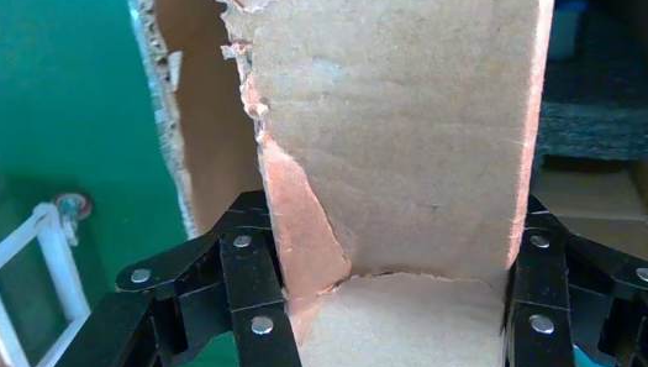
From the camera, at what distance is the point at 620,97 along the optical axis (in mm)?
355

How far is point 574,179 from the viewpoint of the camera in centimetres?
41.6

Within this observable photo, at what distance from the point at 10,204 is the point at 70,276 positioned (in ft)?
1.090

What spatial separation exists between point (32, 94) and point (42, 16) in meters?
0.217

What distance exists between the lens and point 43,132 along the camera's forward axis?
1310 millimetres

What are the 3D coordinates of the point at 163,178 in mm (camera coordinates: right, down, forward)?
(-389, -13, 1322)

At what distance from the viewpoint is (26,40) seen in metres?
1.144

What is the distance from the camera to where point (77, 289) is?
1.400 m

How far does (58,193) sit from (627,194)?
139.2cm

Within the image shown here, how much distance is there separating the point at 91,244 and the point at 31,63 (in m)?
0.565

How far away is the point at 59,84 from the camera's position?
120.3cm

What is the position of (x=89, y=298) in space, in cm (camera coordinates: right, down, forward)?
(-72.8, 35.6, 171.1)

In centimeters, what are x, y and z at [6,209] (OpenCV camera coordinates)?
(-88.8, 7.2, 153.6)

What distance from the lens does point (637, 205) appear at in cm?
38.8

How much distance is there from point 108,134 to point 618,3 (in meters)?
1.104

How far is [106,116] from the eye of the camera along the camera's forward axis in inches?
48.51

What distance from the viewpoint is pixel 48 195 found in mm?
1453

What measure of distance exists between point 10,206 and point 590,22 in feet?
5.063
